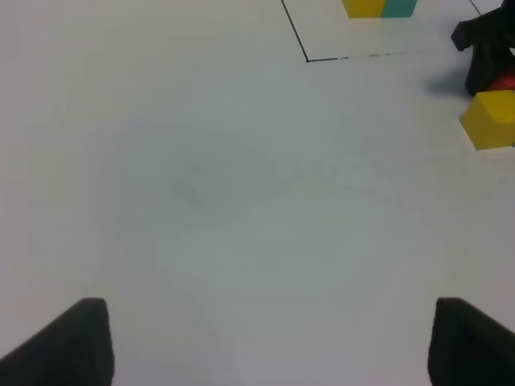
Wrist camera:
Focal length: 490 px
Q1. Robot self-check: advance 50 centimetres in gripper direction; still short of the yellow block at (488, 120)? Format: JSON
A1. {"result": false}

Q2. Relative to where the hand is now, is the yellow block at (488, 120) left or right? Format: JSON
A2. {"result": "right"}

